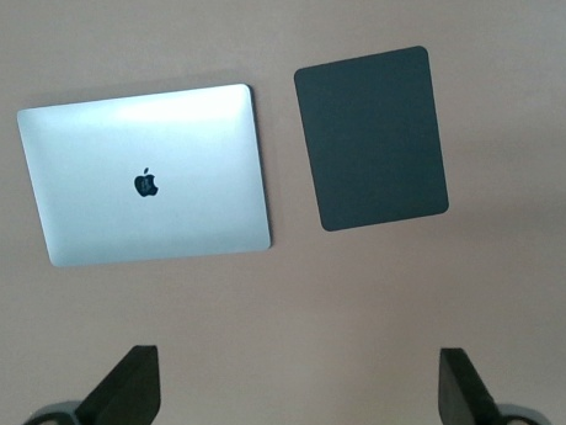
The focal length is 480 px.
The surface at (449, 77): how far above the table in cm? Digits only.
0.0
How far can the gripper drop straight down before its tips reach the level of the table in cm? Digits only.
45.3
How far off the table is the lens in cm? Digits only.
60.1
